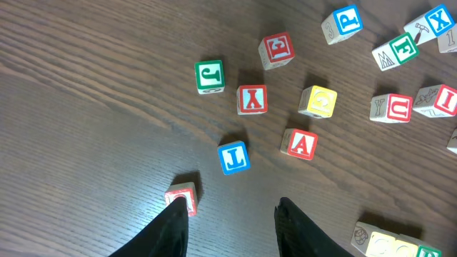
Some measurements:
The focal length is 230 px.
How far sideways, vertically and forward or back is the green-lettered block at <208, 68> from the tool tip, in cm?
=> 2.3 centimetres to the left, 2.0 centimetres up, 18.3 centimetres forward
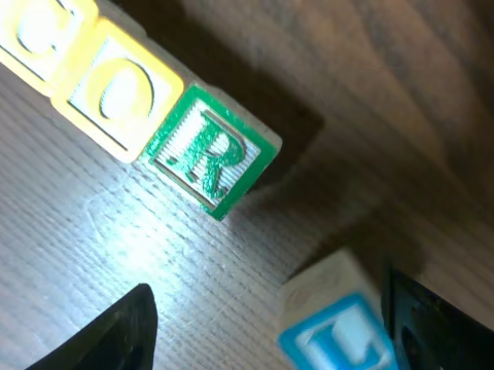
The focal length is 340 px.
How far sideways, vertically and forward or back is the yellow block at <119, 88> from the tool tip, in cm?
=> 3.8 centimetres to the left, 5.7 centimetres up, 2.2 centimetres forward
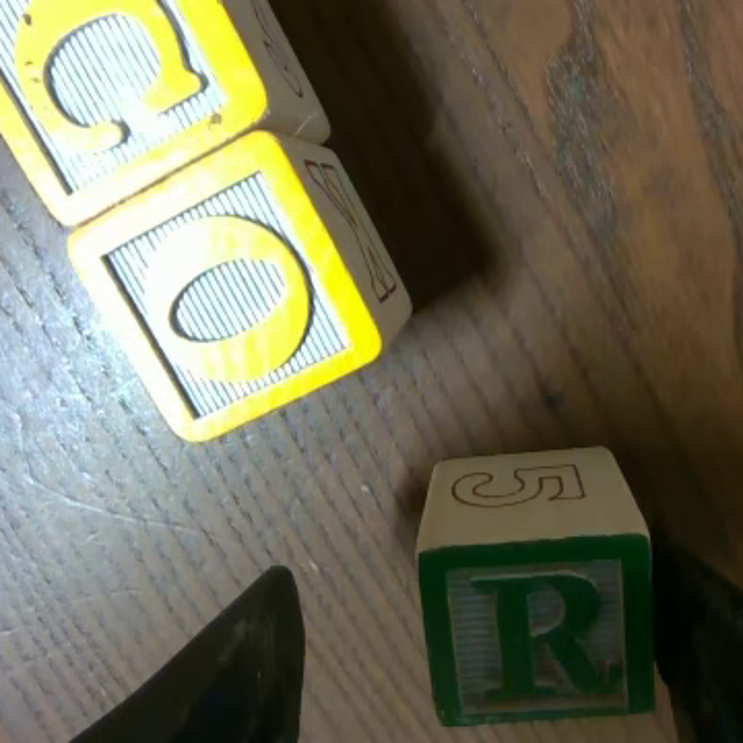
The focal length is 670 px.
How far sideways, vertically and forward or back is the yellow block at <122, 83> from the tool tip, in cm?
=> 3.7 centimetres to the left, 6.9 centimetres up, 0.9 centimetres forward
